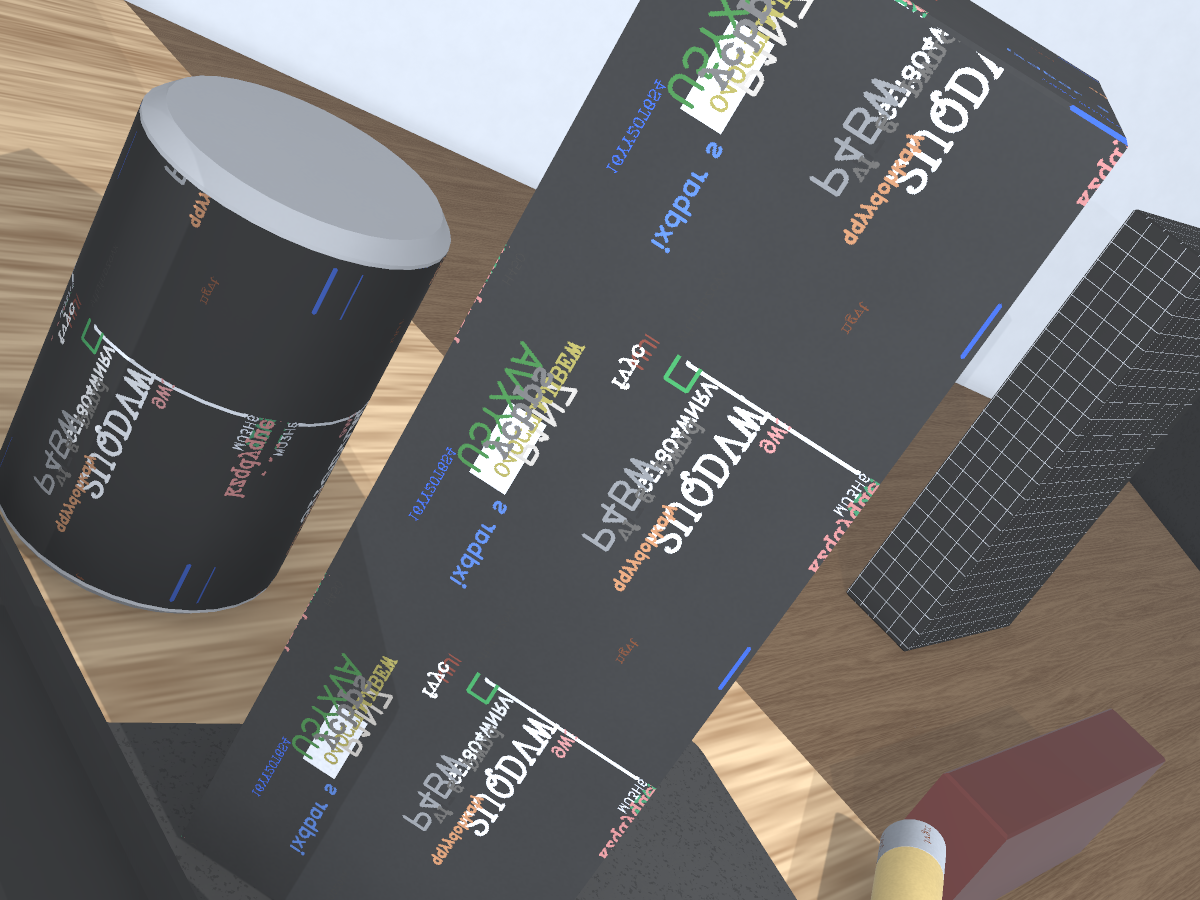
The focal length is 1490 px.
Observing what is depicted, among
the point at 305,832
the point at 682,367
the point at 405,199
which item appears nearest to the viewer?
the point at 682,367

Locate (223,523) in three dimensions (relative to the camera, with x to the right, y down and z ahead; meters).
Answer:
(-0.087, 0.017, 0.342)

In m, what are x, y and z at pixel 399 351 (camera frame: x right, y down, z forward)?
(-0.072, -0.035, 0.532)

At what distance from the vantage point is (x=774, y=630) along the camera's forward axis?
8.241 ft

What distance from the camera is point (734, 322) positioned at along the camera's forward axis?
0.234m

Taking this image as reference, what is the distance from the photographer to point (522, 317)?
24.3 centimetres

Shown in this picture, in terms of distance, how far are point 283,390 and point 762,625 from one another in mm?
129

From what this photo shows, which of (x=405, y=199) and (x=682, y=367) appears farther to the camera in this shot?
(x=405, y=199)

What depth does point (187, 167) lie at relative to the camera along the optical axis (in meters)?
0.304

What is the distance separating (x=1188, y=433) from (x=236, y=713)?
424.0cm

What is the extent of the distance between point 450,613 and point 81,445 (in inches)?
4.50

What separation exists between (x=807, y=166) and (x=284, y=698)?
14.0 centimetres

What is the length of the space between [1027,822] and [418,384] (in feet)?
5.363

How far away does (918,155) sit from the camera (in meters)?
0.219

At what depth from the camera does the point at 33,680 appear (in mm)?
311

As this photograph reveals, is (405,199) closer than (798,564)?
No

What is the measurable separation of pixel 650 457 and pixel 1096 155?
83 millimetres

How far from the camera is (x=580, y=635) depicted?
0.855 feet

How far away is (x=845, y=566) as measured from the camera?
9.402 ft

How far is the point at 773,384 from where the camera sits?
0.236 m

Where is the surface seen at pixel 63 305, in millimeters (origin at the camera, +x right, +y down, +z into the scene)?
(-122, -33, 337)

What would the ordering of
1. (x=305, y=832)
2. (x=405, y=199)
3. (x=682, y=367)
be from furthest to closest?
(x=405, y=199), (x=305, y=832), (x=682, y=367)

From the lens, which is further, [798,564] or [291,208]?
[291,208]
